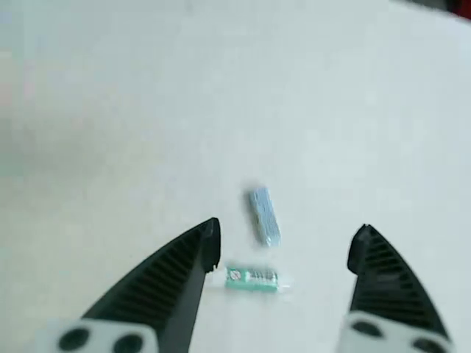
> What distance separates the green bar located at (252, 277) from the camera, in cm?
32.7
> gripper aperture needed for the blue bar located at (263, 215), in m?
0.020
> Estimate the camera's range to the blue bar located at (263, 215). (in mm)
342
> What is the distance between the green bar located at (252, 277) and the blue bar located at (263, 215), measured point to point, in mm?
63
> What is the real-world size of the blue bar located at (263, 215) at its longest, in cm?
6.0
